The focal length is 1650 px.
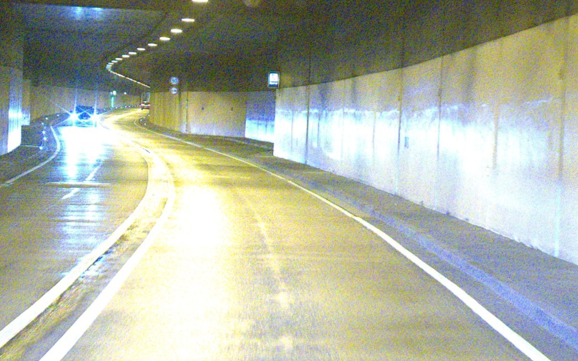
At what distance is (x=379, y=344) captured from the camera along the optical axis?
11.3 meters

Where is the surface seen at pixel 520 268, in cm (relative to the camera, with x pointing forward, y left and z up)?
(1608, -226, -85)

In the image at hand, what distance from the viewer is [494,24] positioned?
2406 centimetres

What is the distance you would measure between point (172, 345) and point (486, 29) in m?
14.3

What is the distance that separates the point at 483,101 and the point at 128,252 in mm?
8183

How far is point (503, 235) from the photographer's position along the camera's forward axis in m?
20.5

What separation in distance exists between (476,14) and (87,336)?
15.2 m

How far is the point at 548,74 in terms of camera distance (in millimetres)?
19661

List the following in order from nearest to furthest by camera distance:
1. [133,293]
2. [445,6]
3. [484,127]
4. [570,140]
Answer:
1. [133,293]
2. [570,140]
3. [484,127]
4. [445,6]

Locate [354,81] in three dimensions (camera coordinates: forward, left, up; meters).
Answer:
(45.46, -1.80, 2.70)

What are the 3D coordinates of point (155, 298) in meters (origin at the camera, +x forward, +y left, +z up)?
(14.37, 1.16, -1.02)

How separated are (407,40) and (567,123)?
1711 centimetres

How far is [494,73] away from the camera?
24.0 metres

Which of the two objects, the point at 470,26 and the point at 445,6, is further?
the point at 445,6

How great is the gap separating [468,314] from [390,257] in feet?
17.6

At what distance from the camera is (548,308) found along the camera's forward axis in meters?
13.4

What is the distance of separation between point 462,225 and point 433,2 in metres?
10.0

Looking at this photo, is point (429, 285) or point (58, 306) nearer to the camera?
point (58, 306)

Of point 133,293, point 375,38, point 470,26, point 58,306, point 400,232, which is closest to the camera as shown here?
point 58,306

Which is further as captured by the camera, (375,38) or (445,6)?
(375,38)

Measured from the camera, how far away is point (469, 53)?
26529 millimetres

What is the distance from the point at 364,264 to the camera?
1750 cm

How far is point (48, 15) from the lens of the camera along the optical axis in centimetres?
6177
